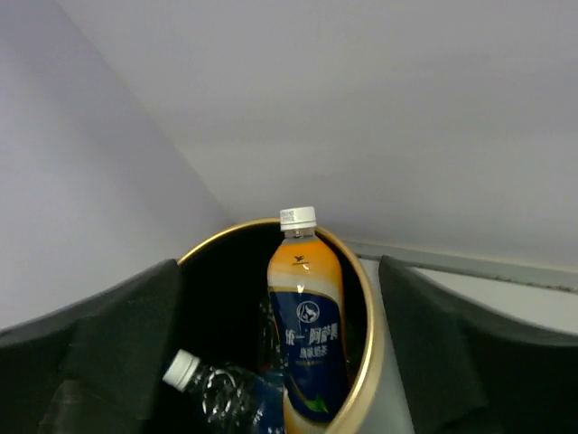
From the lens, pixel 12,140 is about four hundred thirty-two millimetres away.
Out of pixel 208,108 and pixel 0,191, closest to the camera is pixel 0,191.
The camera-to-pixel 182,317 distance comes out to three hundred forty-nine millimetres.
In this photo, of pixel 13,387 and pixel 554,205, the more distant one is pixel 554,205.
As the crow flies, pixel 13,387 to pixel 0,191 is four hundred eighty-three millimetres.
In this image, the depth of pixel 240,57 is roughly four hundred twenty-six millimetres.
